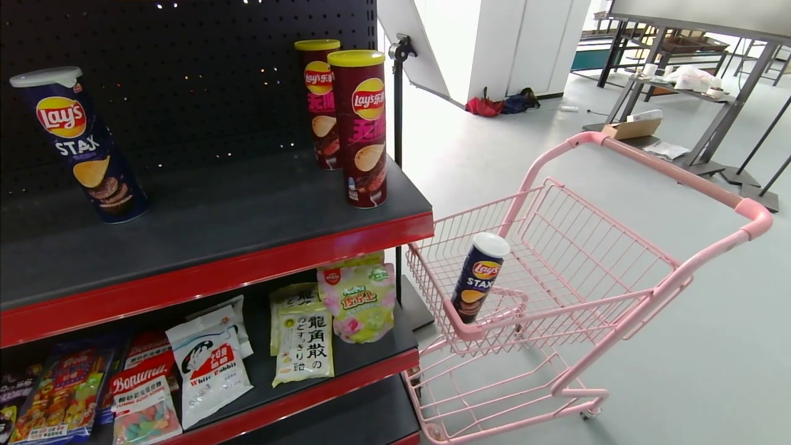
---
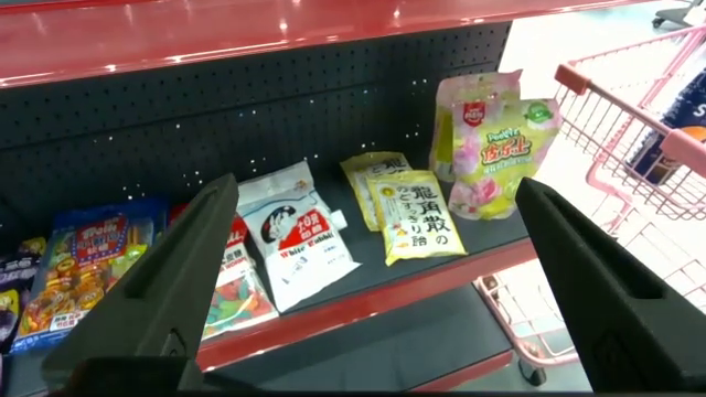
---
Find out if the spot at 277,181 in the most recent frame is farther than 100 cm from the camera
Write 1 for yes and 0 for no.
0
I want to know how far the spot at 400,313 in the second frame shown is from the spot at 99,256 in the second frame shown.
66.9 cm
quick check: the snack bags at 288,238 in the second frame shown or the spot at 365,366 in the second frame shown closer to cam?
the snack bags at 288,238 in the second frame shown
